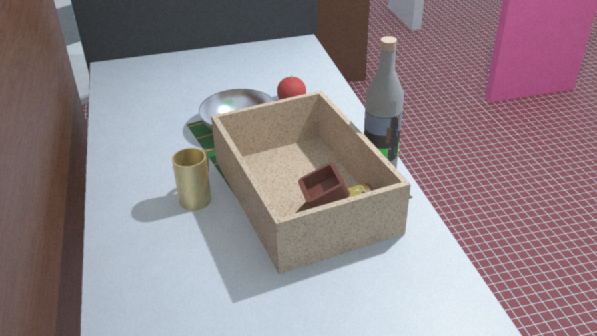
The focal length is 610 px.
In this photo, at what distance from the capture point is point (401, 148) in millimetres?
2568

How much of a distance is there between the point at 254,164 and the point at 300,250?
0.334 metres

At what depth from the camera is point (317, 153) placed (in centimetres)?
137.6

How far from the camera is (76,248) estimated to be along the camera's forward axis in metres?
1.383

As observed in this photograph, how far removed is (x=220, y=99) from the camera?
1509 mm

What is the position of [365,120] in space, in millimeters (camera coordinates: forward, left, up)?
(1252, -138, 98)

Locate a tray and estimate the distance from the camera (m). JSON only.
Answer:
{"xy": [322, 185], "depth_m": 1.159}

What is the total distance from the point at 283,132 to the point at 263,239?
13.19 inches

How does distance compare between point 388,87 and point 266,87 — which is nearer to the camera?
point 388,87

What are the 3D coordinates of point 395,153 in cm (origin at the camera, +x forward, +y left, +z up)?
(127.9, -20.4, 3.0)

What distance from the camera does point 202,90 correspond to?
163.3cm

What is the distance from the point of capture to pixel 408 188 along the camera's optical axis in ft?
3.579

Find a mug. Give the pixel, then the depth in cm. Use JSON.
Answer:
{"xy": [192, 178], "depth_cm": 118.1}

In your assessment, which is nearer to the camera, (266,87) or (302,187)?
(302,187)

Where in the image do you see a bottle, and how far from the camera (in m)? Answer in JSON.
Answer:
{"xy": [385, 104], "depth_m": 1.195}

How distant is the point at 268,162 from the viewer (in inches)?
53.17

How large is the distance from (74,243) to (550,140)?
6.636 feet

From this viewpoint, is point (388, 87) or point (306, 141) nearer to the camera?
point (388, 87)

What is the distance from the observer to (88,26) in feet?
5.636

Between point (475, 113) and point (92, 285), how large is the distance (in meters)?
2.133
